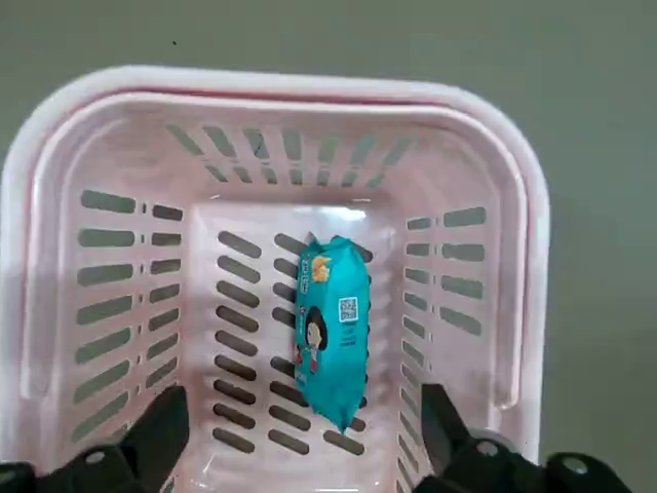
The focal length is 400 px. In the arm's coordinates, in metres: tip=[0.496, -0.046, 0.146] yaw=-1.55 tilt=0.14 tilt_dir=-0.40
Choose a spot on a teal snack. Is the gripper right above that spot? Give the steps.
Teal snack: at (331, 329)
Spot straight below the gripper: (308, 333)
Offset right in the image: about 0.013 m
Offset up in the image: about 0.006 m
Image right, in the arm's axes = (cos(yaw), sin(yaw)) = (cos(-1.55), sin(-1.55)) = (0.021, -1.000)
Image up, in the arm's axes = (-sin(yaw), cos(yaw)) = (1.000, 0.021)
Move = offset right * image right + offset up * image up = 0.013 * (0.021, -1.000) + 0.006 * (1.000, 0.021) = (0.006, -0.013) m
Goal = tip + move = (0.496, -0.046) + (0.006, -0.013) = (0.502, -0.059) m
Distance to move = sqrt(0.006^2 + (-0.013)^2) = 0.014 m
Lined up (within 0.02 m)? 0.014 < 0.02, so yes
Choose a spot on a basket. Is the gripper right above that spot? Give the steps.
Basket: at (278, 86)
Spot straight below the gripper: (308, 333)
Offset right in the image: about -0.011 m
Offset up in the image: about 0.112 m
Image right, in the arm's axes = (cos(yaw), sin(yaw)) = (cos(-1.55), sin(-1.55)) = (0.021, -1.000)
Image up, in the arm's axes = (-sin(yaw), cos(yaw)) = (1.000, 0.021)
Move = offset right * image right + offset up * image up = -0.011 * (0.021, -1.000) + 0.112 * (1.000, 0.021) = (0.112, 0.013) m
Goal = tip + move = (0.496, -0.046) + (0.112, 0.013) = (0.608, -0.033) m
Distance to move = sqrt(0.112^2 + 0.013^2) = 0.113 m
Lined up (within 0.02 m)? 0.113 >= 0.02, so no
